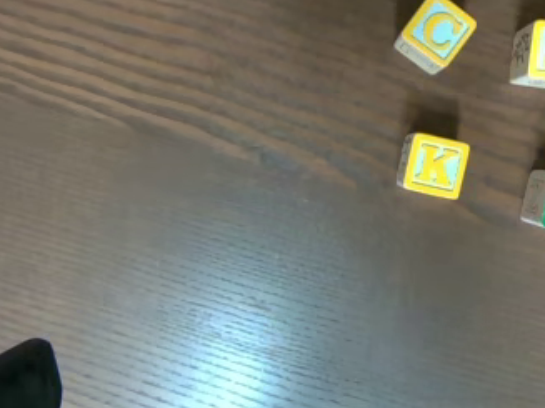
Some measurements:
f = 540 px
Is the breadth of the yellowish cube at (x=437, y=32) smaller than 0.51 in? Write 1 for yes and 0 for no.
0

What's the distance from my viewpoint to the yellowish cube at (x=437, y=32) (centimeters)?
28.3

